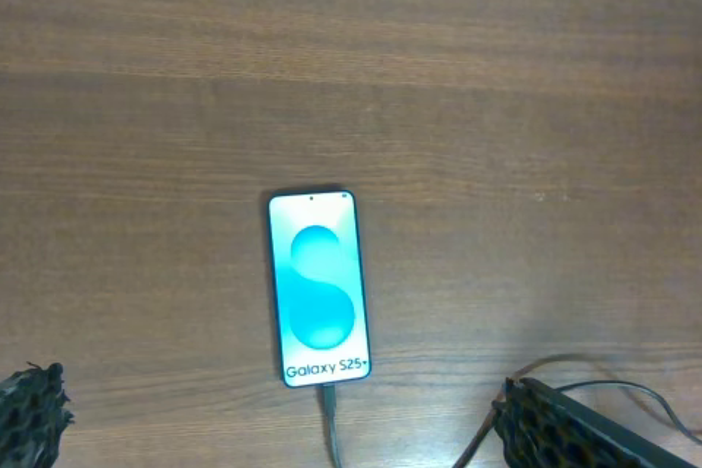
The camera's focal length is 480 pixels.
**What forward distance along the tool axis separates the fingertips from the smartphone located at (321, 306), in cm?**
25.6cm

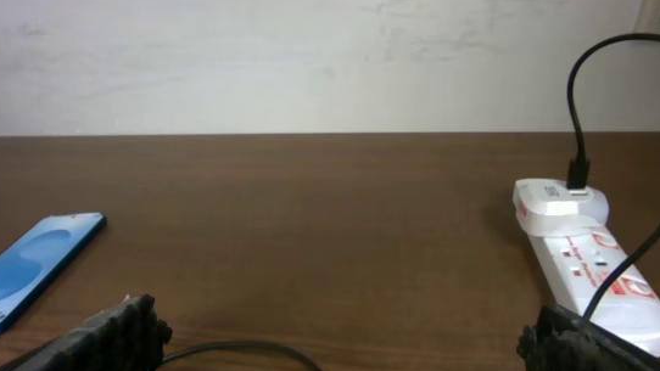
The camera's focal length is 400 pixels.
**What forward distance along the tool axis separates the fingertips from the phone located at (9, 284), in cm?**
20.3cm

